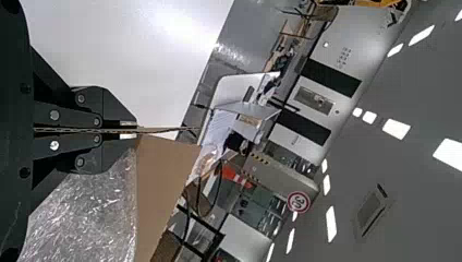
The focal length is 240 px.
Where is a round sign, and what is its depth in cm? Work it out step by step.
Pixel: (299, 201)
Edge pixels: (288, 202), (309, 202)
Apparent span = 309 - 288 = 21 px
Real span ≈ 43.2 cm
Depth = focal length × real span / apparent span = 240 × 43.2 / 21 = 493.7 cm
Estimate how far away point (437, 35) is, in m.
5.108
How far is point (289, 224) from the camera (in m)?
9.275
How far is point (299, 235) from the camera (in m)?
7.174
